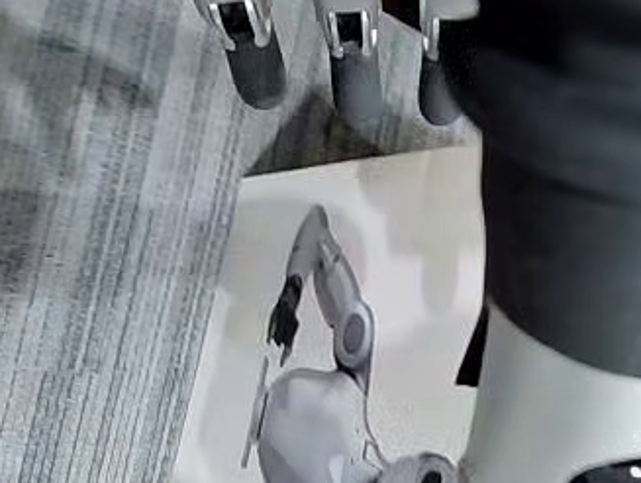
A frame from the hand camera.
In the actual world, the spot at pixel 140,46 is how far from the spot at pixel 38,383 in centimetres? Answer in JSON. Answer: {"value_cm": 32.2}
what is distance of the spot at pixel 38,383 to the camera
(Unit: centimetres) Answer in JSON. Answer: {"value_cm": 58.2}
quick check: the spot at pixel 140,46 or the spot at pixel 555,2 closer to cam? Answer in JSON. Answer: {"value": "spot at pixel 555,2"}
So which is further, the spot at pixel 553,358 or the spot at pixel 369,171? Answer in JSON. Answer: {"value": "spot at pixel 369,171"}
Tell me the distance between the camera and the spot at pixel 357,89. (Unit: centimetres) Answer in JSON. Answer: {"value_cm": 18.2}
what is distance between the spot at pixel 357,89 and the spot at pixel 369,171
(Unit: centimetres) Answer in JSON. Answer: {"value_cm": 26.6}
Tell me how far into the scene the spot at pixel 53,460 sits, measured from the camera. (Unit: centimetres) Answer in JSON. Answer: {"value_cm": 58.7}
